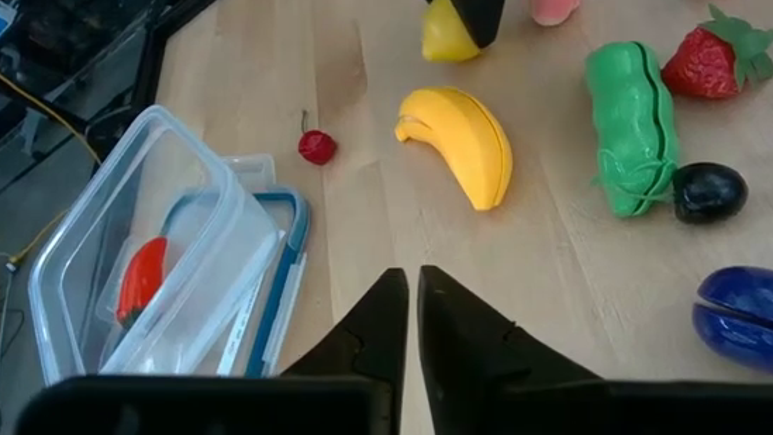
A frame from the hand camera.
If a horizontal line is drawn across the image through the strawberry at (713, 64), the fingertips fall below it.
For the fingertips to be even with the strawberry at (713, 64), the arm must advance 10.3 centimeters.
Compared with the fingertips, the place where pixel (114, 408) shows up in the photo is lower.
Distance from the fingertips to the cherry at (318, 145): 22.8 centimeters.
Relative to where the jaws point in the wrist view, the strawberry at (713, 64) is 4.8 centimeters up.
